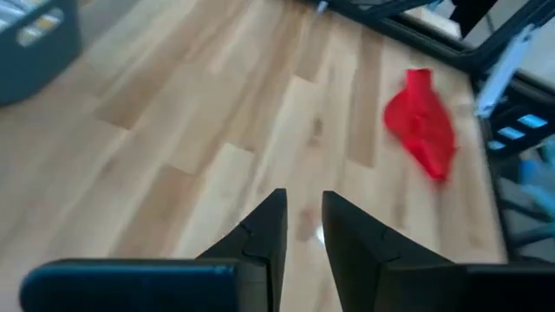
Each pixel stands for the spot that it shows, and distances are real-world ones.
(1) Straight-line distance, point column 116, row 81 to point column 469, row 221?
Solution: Approximately 447 millimeters
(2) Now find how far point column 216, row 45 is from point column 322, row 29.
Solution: Approximately 189 millimeters
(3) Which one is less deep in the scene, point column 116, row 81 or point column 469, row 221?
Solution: Point column 116, row 81
